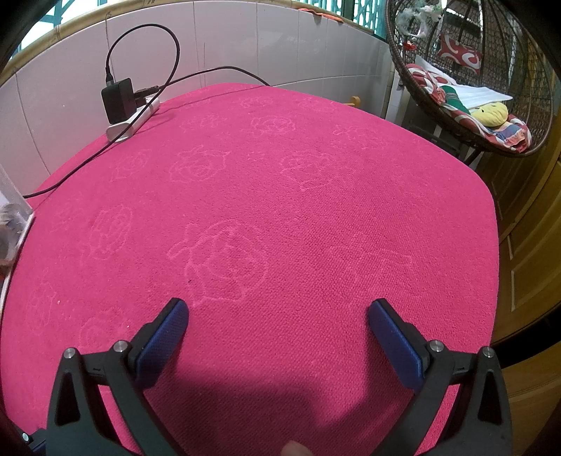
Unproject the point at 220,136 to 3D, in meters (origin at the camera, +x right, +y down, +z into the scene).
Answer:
(-0.069, -0.119, 0.231)

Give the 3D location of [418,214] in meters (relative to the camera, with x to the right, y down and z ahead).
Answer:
(0.121, -0.019, 0.158)

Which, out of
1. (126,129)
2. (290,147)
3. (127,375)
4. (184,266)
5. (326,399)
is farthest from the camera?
(126,129)

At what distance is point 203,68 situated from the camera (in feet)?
1.21

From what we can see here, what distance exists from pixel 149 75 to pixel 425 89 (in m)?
0.90

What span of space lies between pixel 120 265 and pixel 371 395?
183mm

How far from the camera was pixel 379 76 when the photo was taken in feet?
3.95

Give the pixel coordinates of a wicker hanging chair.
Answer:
[456,77]

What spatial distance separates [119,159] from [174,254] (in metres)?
0.20

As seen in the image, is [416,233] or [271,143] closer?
[416,233]

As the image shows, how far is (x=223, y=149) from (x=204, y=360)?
197 mm

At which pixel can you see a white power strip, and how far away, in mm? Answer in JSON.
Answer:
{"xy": [120, 129], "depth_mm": 240}

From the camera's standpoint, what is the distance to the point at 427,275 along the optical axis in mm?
125

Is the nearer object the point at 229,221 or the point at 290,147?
the point at 229,221

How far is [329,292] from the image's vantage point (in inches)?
4.78

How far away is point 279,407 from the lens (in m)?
0.08

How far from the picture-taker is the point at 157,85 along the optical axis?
12.43 inches

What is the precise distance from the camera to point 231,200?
16.6 cm

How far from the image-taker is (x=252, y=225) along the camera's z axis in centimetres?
15.0
